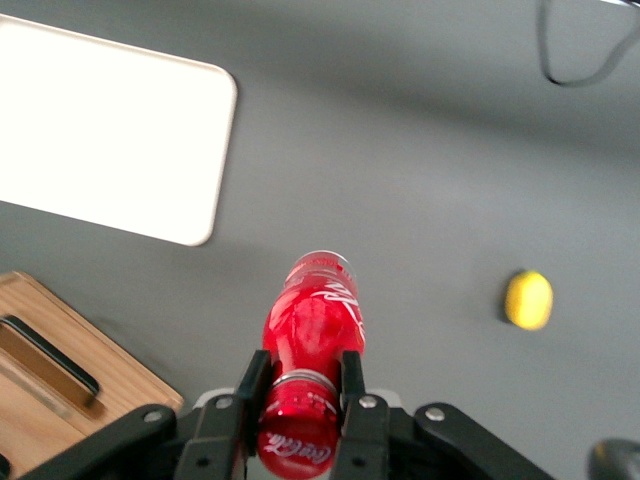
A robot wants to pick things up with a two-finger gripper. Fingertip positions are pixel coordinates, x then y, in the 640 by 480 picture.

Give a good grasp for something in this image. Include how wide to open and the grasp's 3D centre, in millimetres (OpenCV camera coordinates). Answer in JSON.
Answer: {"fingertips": [[501, 278], [553, 298]], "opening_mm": 88, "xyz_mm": [307, 73, 580]}

